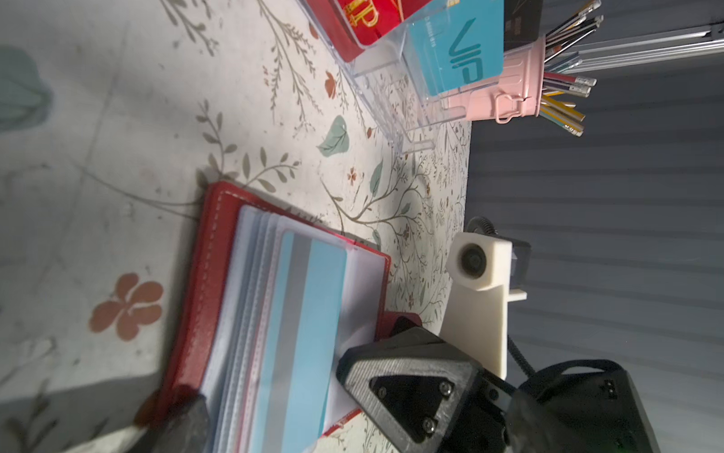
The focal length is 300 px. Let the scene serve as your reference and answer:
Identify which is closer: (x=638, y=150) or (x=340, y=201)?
(x=340, y=201)

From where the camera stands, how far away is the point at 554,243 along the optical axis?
0.65m

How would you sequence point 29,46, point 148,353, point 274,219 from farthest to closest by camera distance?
1. point 274,219
2. point 148,353
3. point 29,46

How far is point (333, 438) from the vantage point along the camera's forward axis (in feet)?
0.60

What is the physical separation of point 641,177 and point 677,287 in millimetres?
202

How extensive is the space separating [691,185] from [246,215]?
0.81 meters

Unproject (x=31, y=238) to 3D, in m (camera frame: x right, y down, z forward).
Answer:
(-0.069, 0.002, 0.062)

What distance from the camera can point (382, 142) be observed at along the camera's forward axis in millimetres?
234

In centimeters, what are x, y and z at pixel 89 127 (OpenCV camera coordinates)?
(-6.4, -2.2, 7.0)

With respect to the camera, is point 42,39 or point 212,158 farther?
point 212,158

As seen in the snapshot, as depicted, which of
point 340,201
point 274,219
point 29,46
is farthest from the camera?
point 340,201

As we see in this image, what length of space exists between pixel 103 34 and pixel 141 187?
0.03m

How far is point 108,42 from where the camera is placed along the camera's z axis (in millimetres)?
73

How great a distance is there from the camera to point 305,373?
12.9 centimetres

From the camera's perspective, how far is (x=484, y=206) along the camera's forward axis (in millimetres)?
717

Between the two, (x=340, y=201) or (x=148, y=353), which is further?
(x=340, y=201)

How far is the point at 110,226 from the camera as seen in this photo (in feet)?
0.24

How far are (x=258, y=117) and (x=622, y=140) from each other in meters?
0.77

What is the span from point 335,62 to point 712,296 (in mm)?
767

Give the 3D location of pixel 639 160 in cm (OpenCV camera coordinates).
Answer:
(54.3, -12.0, 61.1)

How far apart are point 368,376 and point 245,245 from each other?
93 mm

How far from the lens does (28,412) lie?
0.202 ft

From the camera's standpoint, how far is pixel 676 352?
55.6cm
